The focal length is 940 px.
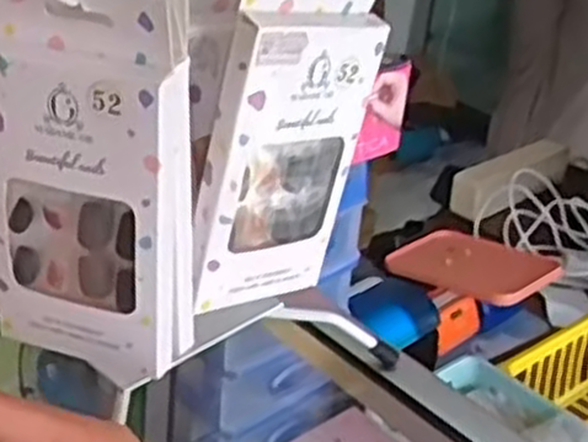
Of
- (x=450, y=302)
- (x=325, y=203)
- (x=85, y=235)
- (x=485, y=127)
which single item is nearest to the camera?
(x=85, y=235)

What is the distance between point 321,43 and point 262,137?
0.132ft

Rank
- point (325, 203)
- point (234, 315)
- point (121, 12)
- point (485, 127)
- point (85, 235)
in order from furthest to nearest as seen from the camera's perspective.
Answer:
point (485, 127) → point (234, 315) → point (325, 203) → point (85, 235) → point (121, 12)

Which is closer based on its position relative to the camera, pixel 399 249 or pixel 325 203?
pixel 325 203

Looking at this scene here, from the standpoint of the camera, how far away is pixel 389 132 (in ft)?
2.238

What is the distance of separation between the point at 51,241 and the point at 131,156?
0.181 ft

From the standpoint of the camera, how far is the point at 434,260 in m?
0.976

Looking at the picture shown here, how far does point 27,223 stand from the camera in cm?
33.6

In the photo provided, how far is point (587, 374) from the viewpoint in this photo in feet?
3.015

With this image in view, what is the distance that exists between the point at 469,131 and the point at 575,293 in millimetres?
1843

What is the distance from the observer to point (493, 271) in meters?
0.935

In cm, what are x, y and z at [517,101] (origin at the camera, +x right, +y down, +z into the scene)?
(61.3, -33.0, 264.6)

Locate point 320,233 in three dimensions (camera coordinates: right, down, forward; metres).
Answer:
(0.011, 0.005, 0.401)

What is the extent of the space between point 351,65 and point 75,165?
0.114 metres

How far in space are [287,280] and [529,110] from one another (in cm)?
234.3

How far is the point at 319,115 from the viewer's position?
0.362 m

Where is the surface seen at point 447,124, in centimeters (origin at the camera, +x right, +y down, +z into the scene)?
(46.5, -29.3, 290.9)

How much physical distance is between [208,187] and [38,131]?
0.227ft

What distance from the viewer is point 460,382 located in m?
0.793

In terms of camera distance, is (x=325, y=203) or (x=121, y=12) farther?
(x=325, y=203)

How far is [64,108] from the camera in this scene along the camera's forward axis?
30.7cm

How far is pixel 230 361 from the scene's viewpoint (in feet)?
2.238

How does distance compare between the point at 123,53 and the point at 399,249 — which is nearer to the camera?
the point at 123,53
